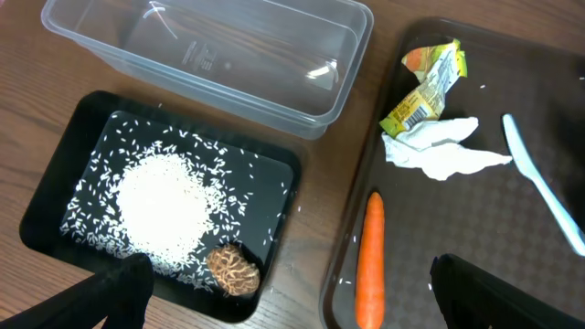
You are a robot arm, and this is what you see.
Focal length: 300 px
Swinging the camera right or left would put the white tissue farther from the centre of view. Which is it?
left
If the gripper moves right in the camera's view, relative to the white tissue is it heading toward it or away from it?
toward it
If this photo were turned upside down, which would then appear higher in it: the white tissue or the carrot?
the carrot
